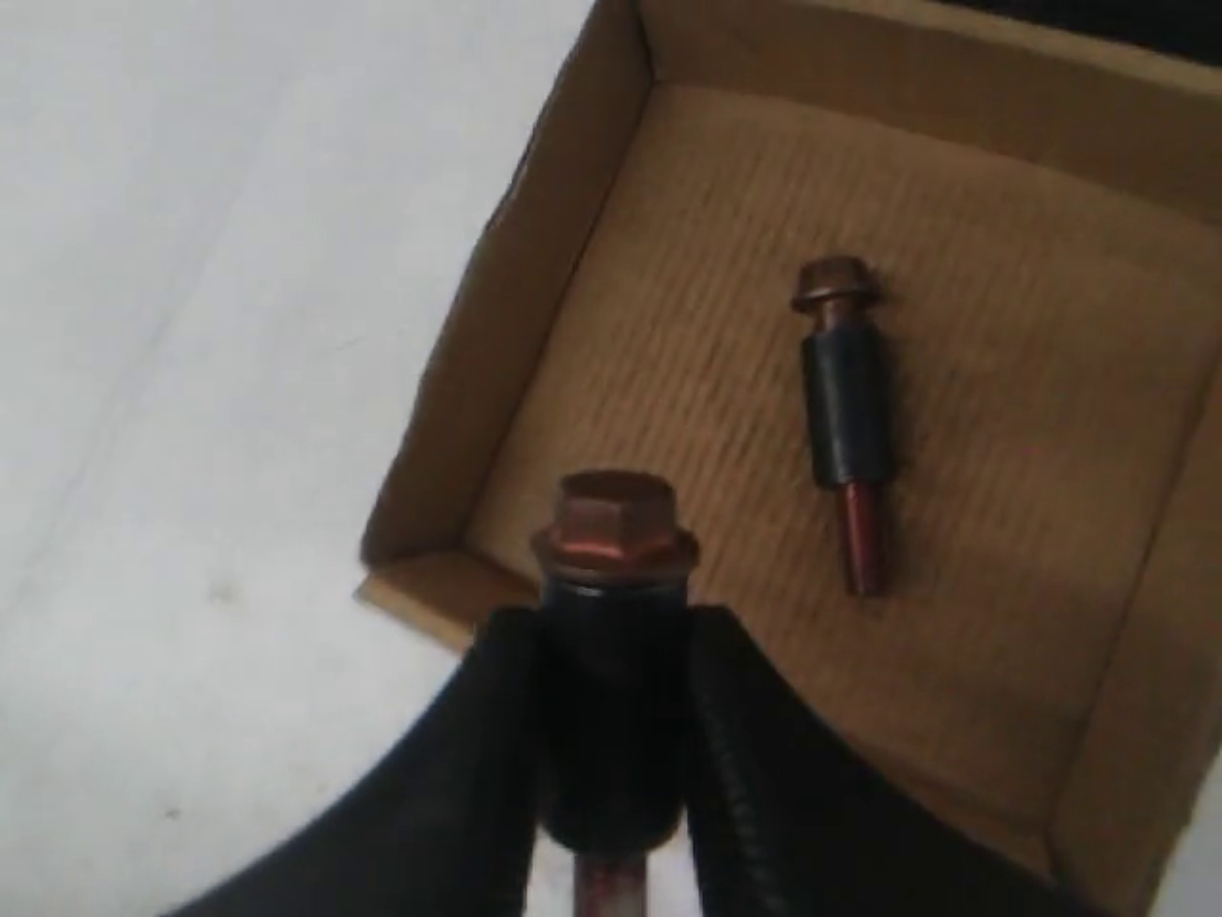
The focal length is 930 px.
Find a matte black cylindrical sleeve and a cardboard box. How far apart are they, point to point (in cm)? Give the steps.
Matte black cylindrical sleeve: pixel (842, 358), depth ≈ 20.9 cm
Cardboard box: pixel (1024, 172), depth ≈ 22.1 cm
Offset in the image plane ≈ 6.3 cm
Depth offset = 22.1 - 20.9 = 1.2 cm
Distance = sqrt(offset in the image plane^2 + depth offset^2) = sqrt(6.3^2 + 1.2^2) = 6.4 cm
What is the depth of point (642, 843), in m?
0.110
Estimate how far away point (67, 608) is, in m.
0.267
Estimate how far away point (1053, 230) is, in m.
0.219
